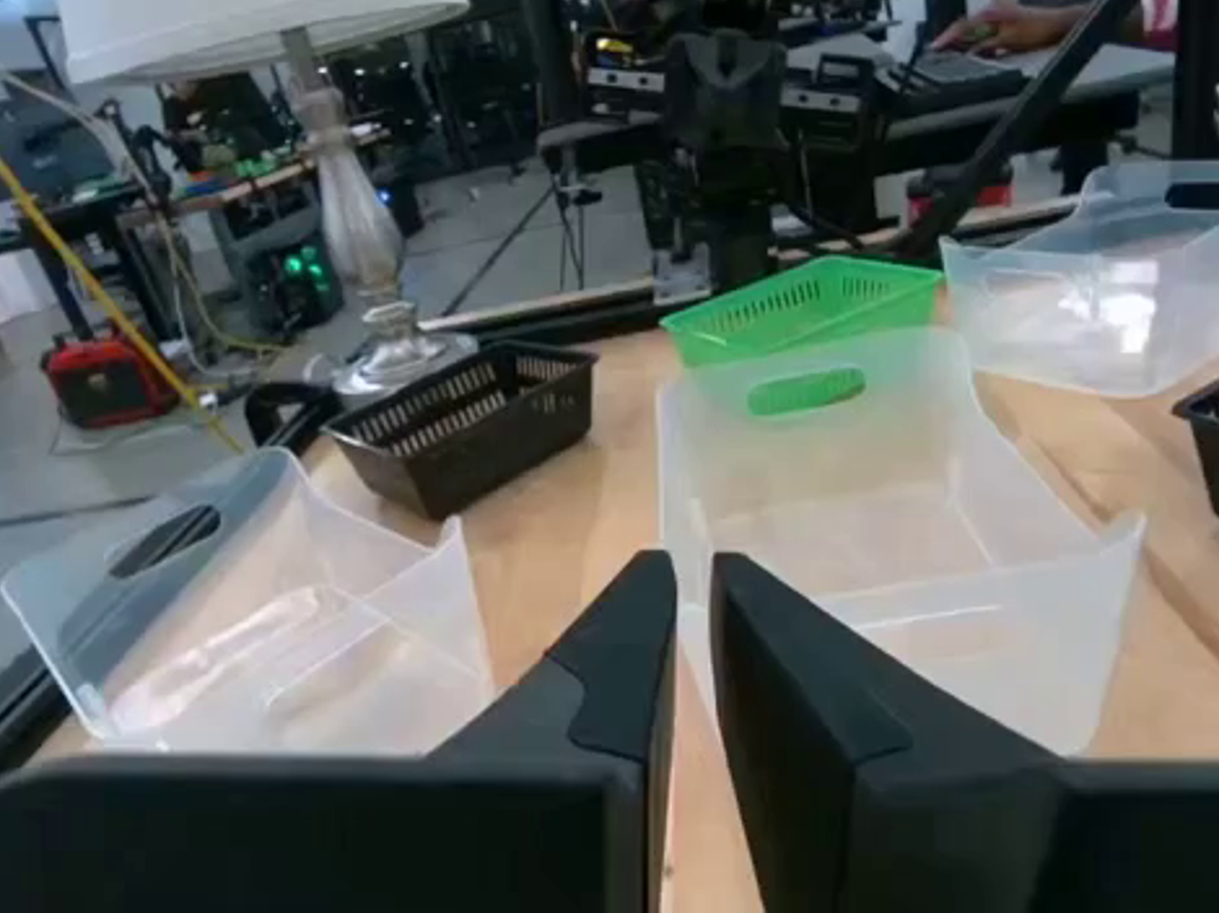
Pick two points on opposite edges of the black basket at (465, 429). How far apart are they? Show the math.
Actual size ~ 16.0 cm
Edge pixels: (363, 480), (591, 374)
Size in pixels = sqrt((591 - 363)**2 + (480 - 374)**2) = 251 px
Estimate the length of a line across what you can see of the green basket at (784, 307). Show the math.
Actual size ~ 17.3 cm
Edge pixels: (668, 329), (938, 279)
Size in pixels = sqrt((938 - 668)**2 + (329 - 279)**2) = 275 px
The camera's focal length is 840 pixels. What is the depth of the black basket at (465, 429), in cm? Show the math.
Distance from the camera = focal length * actual size / size in pixels = 840 * 16.0 / 251 = 53.5 cm
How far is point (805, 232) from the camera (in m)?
0.82
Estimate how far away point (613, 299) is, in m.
0.80
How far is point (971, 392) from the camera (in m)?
0.38
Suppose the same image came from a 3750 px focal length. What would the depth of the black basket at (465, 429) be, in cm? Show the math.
Distance from the camera = focal length * actual size / size in pixels = 3750 * 16.0 / 251 = 239.0 cm
